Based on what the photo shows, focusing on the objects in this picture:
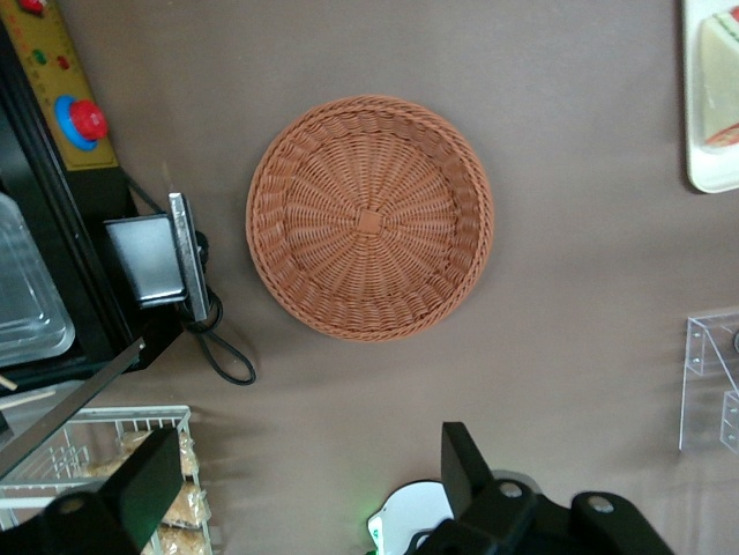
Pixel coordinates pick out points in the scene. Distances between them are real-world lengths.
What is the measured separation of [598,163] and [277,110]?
0.404m

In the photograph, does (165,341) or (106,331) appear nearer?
(106,331)

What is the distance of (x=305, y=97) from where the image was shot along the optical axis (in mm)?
537

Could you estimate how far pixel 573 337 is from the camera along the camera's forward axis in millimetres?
630

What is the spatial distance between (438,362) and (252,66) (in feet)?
1.491

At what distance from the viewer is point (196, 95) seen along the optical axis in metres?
0.538

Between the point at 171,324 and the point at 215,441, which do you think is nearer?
the point at 171,324

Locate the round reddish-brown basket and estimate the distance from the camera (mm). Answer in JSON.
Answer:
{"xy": [370, 217], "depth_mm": 565}

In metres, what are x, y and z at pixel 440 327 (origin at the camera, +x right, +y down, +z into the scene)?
(0.095, 0.062, 0.627)

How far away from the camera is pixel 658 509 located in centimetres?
71.7

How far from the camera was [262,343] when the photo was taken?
637 millimetres

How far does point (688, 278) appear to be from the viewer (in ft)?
1.977

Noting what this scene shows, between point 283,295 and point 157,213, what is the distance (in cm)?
19.8

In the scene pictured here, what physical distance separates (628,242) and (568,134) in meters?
0.166

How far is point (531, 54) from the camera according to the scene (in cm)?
52.2

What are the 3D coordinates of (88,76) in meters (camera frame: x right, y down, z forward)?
(-0.340, -0.246, 0.532)

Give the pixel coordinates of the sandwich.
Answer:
(722,69)

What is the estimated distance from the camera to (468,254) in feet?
1.815

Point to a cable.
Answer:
[219, 347]

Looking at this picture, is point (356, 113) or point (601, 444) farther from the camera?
point (601, 444)
